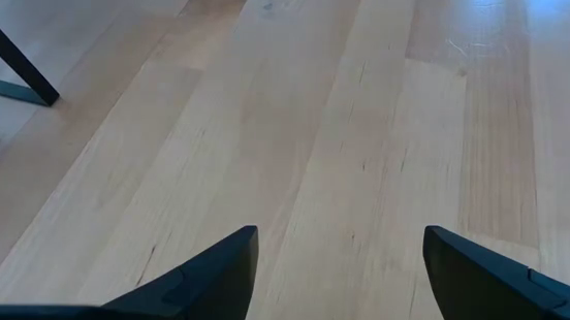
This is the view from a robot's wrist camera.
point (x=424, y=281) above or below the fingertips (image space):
Below.
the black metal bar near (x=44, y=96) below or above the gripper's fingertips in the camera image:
Above.
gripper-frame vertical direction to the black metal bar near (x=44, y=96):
Up.
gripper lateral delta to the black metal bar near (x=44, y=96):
7.2 inches to the left.
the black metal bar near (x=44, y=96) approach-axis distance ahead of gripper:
5.0 inches.
